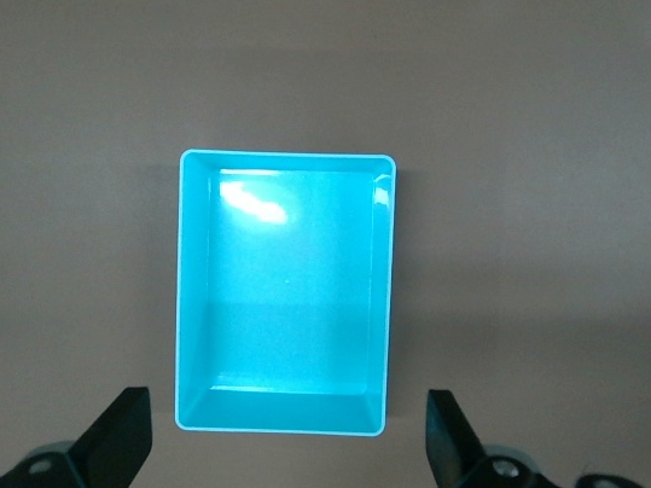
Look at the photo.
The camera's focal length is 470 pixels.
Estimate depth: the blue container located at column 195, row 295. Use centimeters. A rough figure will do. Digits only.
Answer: 58
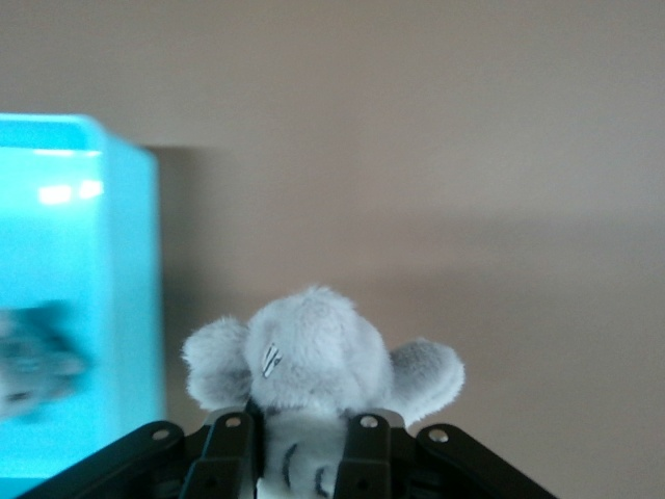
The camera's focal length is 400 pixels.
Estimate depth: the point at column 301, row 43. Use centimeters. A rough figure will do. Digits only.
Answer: 33
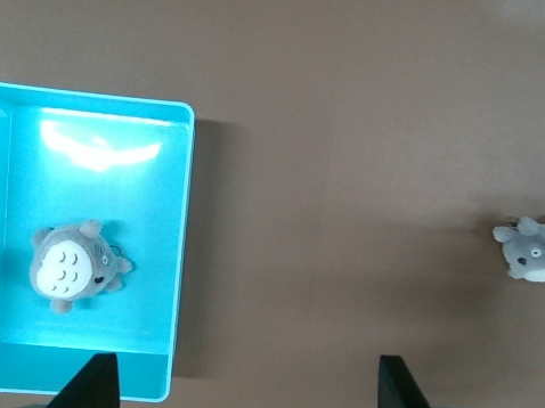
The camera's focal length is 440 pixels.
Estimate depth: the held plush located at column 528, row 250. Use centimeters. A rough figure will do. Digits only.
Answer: 53
